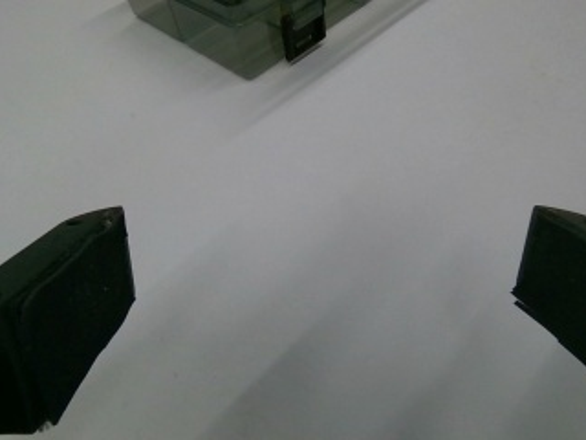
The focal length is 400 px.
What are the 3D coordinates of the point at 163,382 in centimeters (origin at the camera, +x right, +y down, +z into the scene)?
(-4.2, 5.3, 13.0)

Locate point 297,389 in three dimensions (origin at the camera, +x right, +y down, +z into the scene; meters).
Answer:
(0.001, 0.053, 0.124)

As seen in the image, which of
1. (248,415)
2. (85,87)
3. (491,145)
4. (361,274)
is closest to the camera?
(248,415)

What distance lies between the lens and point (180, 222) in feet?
0.55

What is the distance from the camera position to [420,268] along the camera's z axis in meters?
0.14

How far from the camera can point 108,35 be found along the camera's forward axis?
0.27 metres

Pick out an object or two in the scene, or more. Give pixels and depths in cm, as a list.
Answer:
- box (229, 28): 19.3 cm

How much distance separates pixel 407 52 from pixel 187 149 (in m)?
0.13

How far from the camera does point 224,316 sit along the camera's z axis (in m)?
0.14

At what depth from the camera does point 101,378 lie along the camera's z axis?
133 millimetres

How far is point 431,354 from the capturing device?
12.5 cm

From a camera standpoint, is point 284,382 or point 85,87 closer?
point 284,382

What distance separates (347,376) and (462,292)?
0.160ft

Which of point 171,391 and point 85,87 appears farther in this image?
point 85,87

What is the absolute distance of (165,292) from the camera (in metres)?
0.15

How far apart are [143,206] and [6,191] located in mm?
74

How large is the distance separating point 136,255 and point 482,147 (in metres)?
0.15

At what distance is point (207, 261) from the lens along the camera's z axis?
0.506 feet
